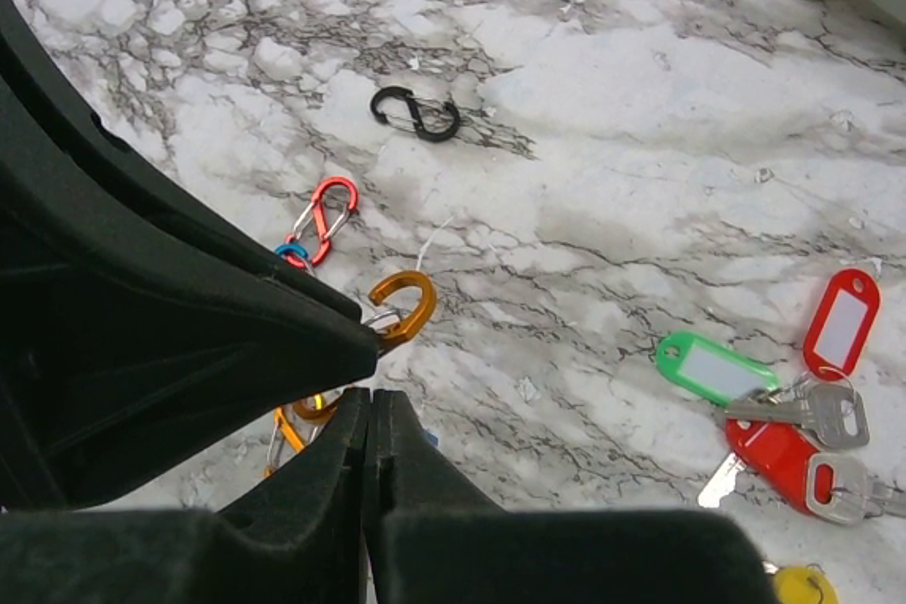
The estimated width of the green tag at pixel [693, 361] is 22 mm.
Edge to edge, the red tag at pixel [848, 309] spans 22 mm.
